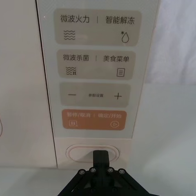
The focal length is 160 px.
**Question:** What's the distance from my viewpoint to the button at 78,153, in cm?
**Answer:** 17.2 cm or so.

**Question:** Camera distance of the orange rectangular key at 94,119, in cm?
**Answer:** Roughly 14.9 cm from the viewpoint.

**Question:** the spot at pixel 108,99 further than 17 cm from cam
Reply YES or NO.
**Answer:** NO

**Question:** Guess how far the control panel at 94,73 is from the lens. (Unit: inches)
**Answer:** The depth is 4.9 in.

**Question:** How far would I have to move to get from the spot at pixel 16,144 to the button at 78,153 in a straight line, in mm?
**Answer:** Roughly 67 mm in a straight line.

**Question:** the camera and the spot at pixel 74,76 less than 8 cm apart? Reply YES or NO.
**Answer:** NO

